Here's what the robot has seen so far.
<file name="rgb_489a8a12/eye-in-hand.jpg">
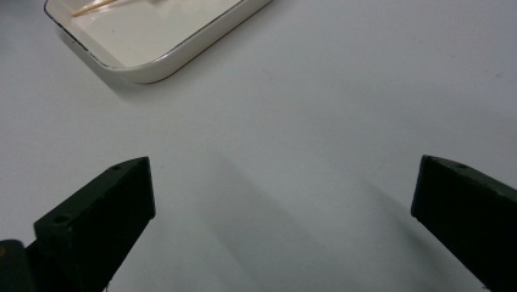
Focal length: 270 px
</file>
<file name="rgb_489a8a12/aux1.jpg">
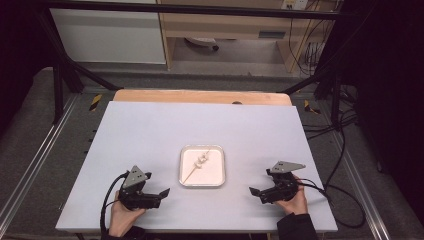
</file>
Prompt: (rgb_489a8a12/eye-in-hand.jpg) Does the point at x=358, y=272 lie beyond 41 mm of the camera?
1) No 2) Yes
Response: 2

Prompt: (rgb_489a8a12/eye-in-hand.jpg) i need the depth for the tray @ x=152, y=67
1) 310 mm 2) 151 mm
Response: 2

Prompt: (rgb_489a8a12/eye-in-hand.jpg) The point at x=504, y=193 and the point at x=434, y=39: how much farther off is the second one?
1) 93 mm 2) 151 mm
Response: 1

